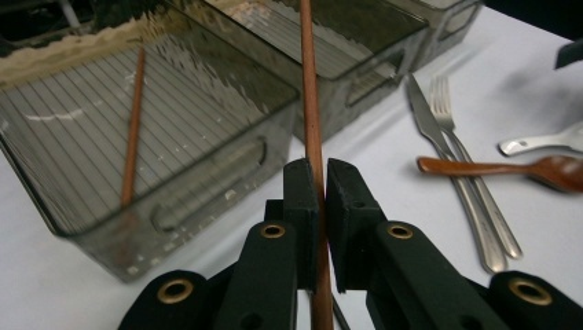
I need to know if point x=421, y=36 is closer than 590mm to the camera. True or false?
True
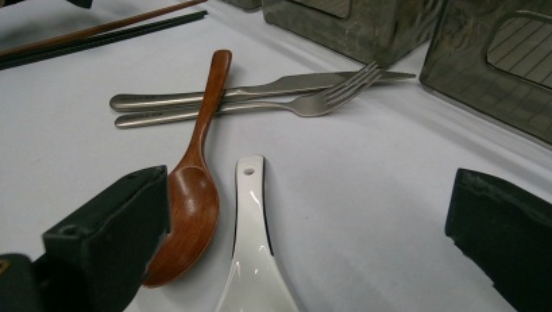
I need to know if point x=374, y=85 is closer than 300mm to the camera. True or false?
True
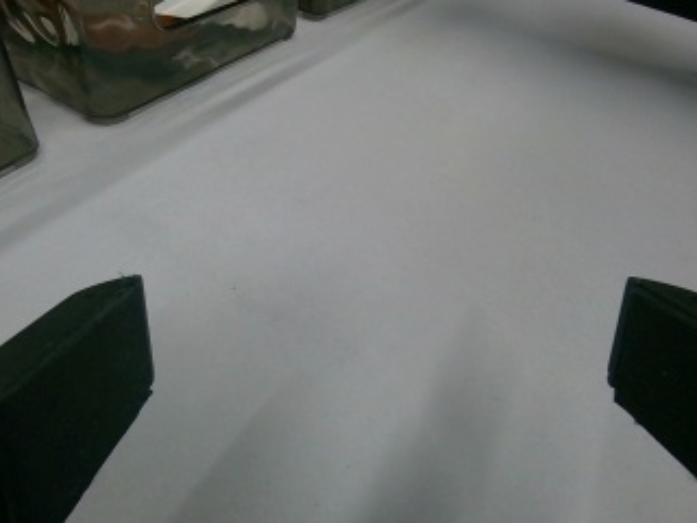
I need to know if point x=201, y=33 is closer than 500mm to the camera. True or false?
True
